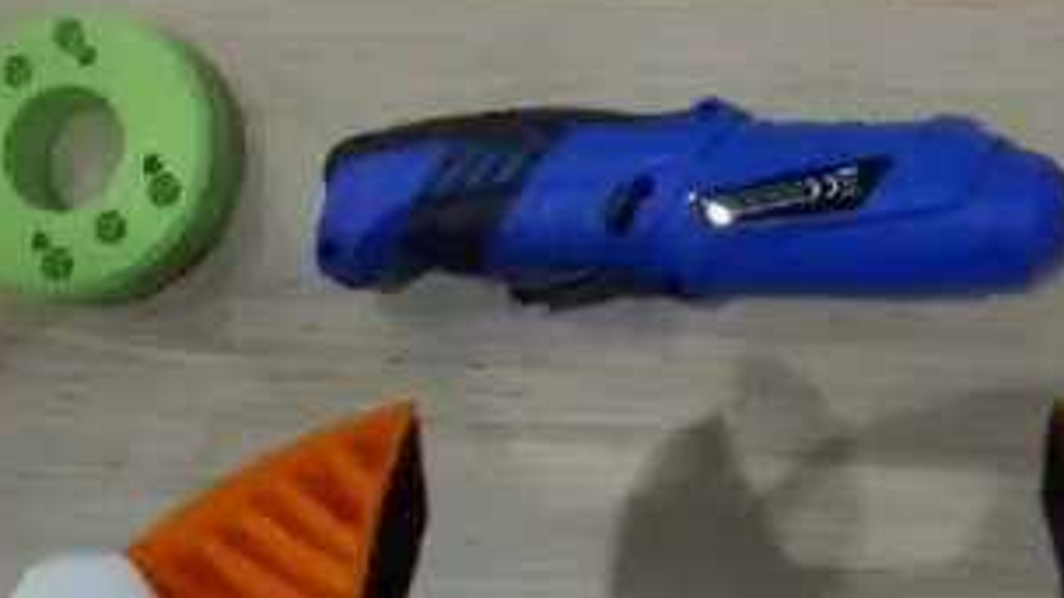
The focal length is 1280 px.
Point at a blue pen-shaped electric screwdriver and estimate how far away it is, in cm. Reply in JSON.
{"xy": [586, 204], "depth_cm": 33.8}
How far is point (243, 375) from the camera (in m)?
0.384
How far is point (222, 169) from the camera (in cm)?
37.9
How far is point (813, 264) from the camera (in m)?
0.333
